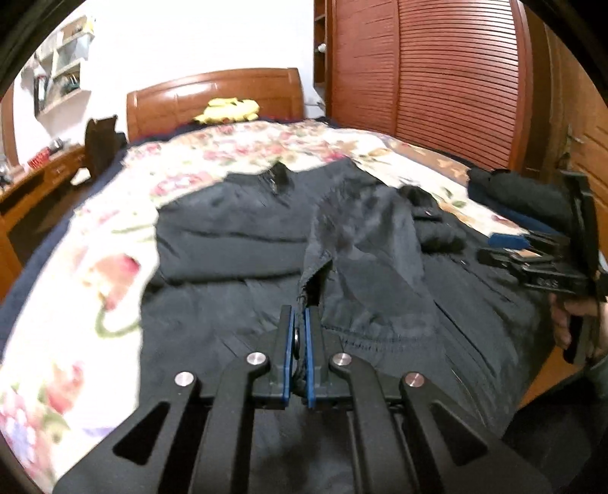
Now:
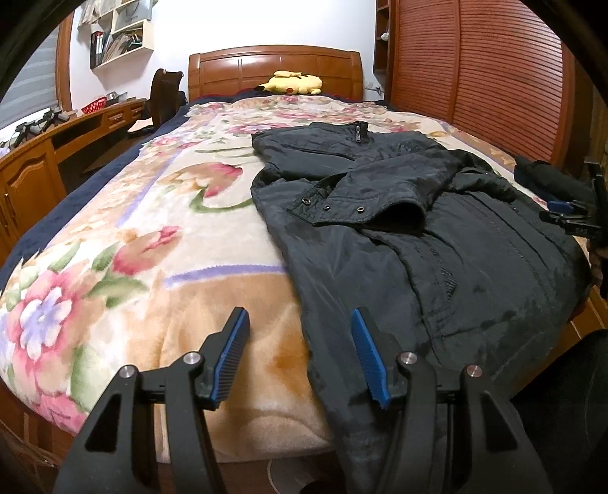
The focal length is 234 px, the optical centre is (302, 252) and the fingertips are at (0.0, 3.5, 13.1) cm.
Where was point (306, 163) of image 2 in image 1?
[191, 262]
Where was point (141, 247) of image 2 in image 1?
[62, 385]
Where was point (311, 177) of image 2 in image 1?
[196, 281]
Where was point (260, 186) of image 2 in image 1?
[145, 299]
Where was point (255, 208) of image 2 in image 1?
[138, 335]
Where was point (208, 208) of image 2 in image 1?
[106, 330]
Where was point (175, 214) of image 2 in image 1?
[83, 338]
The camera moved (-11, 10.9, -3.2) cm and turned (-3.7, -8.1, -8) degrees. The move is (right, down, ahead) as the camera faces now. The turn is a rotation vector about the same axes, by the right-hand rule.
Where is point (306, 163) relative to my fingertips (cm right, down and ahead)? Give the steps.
Match in image 1: (191, 262)
Lens distortion: too large to triangulate
Estimated depth ≈ 34.0 cm
Right of the camera ≈ 0.6 cm
Down from the camera ≈ -13.6 cm
Offset = (right, down, depth) − fingertips = (0.6, -13.6, 34.0) − (0.0, 3.5, 13.1) = (0.6, -17.1, 20.9) cm
Between the fingers? no
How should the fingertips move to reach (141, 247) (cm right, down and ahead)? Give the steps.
Match in image 1: (62, 385)
Lens distortion: too large to triangulate
Estimated depth ≈ 20.1 cm
Right of the camera ≈ -16.7 cm
Down from the camera ≈ -0.5 cm
Offset = (right, down, depth) − fingertips = (-16.7, -0.5, 20.1) − (0.0, 3.5, 13.1) = (-16.7, -4.0, 7.0) cm
Between the fingers? no
